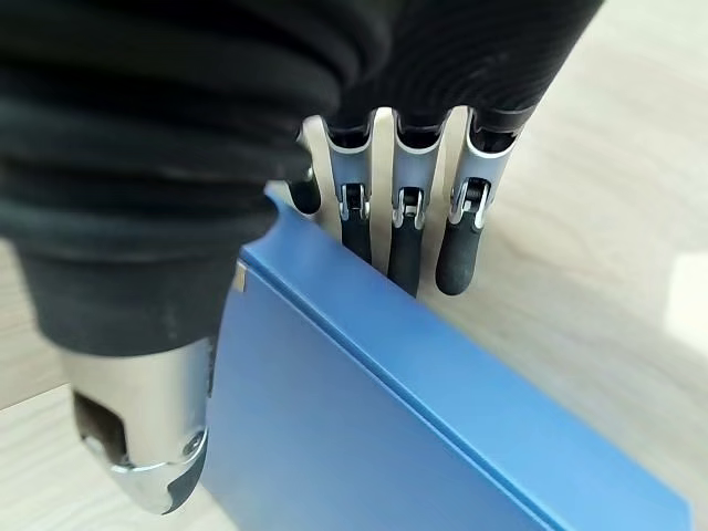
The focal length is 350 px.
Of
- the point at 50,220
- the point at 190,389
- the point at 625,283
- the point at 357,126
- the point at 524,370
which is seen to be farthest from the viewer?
the point at 524,370

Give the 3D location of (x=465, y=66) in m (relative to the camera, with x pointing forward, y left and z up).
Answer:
(0.069, -0.025, 0.043)

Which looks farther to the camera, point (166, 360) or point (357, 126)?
point (357, 126)

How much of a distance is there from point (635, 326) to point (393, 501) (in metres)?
0.125

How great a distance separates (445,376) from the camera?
4.18 inches

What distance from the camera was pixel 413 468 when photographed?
0.110m

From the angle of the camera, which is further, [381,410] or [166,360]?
[381,410]

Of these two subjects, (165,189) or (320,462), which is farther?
(320,462)

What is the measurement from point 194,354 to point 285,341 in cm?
5.2

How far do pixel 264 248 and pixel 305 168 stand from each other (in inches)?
2.24

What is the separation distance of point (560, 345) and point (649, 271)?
0.048 m

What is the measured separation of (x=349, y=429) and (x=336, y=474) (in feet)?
0.108

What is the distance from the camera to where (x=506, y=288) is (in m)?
0.171

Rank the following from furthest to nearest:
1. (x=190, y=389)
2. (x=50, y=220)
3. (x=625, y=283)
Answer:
(x=625, y=283) → (x=190, y=389) → (x=50, y=220)

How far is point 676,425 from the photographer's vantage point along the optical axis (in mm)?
151

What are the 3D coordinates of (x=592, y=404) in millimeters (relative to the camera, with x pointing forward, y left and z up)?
(167, -123, -58)

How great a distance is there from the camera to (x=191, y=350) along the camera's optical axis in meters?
0.066

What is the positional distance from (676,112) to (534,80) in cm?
9.1

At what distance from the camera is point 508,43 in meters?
0.061

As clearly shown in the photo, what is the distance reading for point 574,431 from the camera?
111mm

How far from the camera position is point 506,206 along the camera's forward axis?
159mm

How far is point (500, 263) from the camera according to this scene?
169mm

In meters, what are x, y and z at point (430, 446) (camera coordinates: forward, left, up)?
(0.100, -0.027, -0.047)
